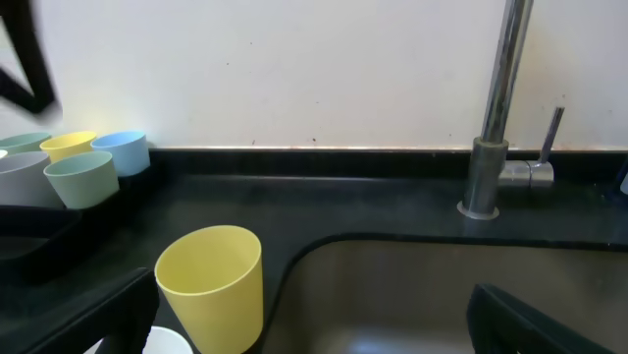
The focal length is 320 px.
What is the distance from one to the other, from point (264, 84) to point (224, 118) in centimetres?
8.9

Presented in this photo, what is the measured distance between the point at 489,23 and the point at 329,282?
0.364 metres

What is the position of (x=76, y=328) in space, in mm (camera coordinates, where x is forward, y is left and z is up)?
(66, 49, -31)

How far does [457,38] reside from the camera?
40.5 centimetres

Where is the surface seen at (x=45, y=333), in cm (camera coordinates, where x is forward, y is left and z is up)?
(6.3, 5.3, -3.0)

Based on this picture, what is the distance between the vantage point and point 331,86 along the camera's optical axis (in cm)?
45.6

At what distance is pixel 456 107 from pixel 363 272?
0.270 meters

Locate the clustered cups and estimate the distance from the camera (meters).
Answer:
(83,175), 0.384 meters

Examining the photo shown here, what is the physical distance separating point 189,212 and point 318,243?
19.5 centimetres

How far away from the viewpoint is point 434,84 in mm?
433

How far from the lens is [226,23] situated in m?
0.440

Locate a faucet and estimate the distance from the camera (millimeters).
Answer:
[500,118], 349 millimeters

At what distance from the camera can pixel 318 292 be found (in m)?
0.305

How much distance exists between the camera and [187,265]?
0.246 metres

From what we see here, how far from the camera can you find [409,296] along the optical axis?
30.0 cm

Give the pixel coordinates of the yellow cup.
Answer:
(211, 286)

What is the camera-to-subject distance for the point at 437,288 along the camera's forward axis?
12.06 inches

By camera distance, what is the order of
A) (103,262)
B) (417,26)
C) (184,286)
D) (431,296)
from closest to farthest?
(184,286) < (431,296) < (103,262) < (417,26)

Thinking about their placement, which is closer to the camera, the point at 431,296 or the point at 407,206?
the point at 431,296

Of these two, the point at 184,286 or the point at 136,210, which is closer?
the point at 184,286
